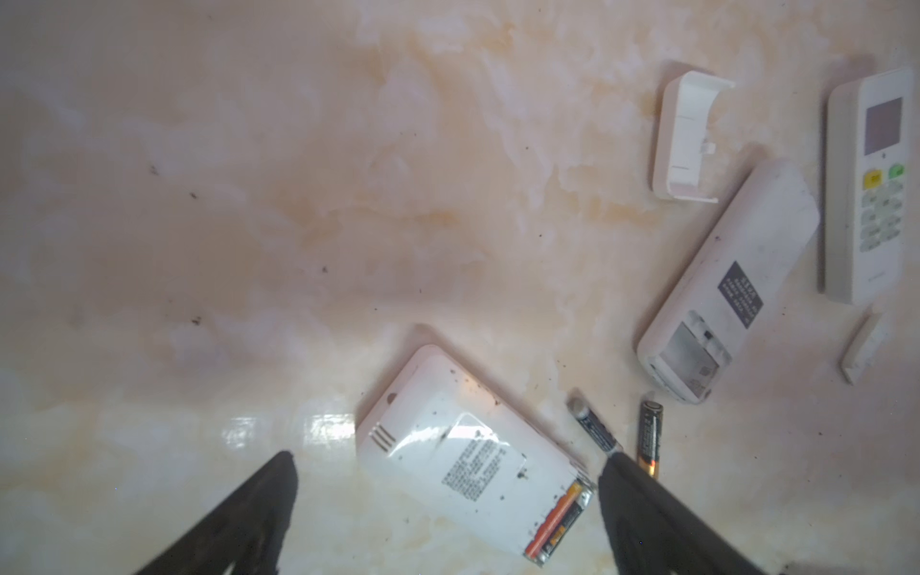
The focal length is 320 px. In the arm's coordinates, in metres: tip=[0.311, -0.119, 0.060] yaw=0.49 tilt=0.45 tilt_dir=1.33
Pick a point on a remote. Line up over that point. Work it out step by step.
Remote: at (463, 448)
Where the gripper would land: (413, 404)
Error right in the picture ≈ 0.021 m
Error up in the picture ≈ -0.022 m
Picture right, in the arm's axes = (cos(yaw), sin(yaw)) = (cos(0.49), sin(0.49)) = (0.882, 0.471)
Picture up, in the arm's axes = (-sin(yaw), cos(yaw)) = (-0.471, 0.882)
Move = error right × picture right + error up × picture up = 0.021 × (0.882, 0.471) + (-0.022) × (-0.471, 0.882) = (0.029, -0.010) m
Target = tip + move = (0.311, -0.119) + (0.029, -0.010) = (0.340, -0.129) m
Length of the move = √(0.029² + (-0.010)²) = 0.031 m
Lined up already (within 0.02 m)? 0.031 ≥ 0.02, so no
